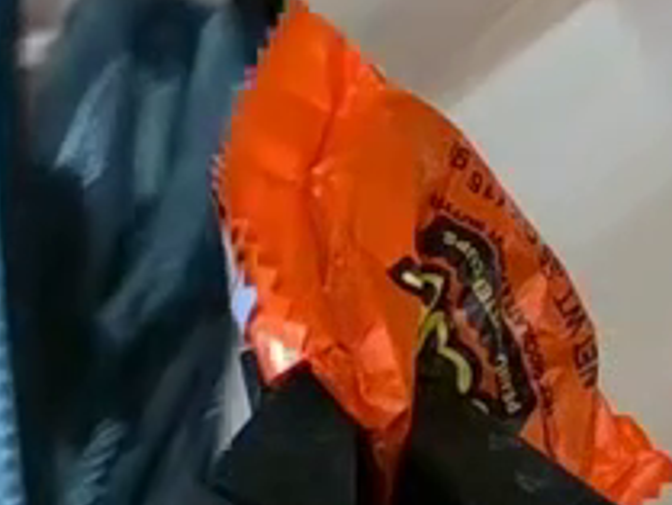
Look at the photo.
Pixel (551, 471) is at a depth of 8.0 cm.
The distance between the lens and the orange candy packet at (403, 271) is 10.7 cm.
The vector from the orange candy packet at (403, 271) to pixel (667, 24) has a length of 16.6 cm.
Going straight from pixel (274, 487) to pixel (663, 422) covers 19.7 cm.
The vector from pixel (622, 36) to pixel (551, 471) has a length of 18.5 cm.
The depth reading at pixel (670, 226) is 25.0 cm.
